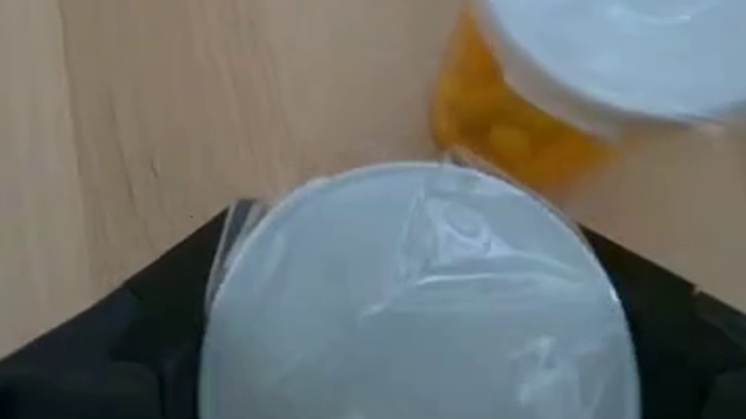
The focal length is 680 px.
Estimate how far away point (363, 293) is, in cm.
7.1
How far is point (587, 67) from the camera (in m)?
0.08
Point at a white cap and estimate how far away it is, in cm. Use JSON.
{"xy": [413, 334], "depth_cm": 6.9}
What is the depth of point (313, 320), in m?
0.07
